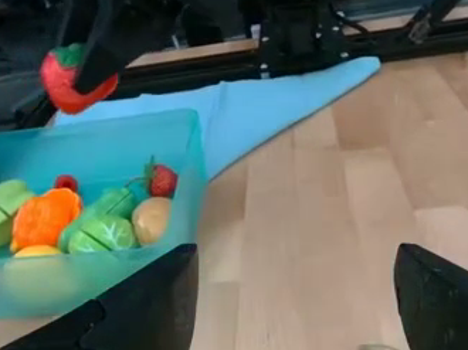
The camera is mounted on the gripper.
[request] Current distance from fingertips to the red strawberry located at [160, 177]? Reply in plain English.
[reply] The gap is 12.6 in.
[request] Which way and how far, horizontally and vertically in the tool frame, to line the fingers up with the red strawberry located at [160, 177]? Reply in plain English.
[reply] Shift 3.9 in left and 3.2 in down.
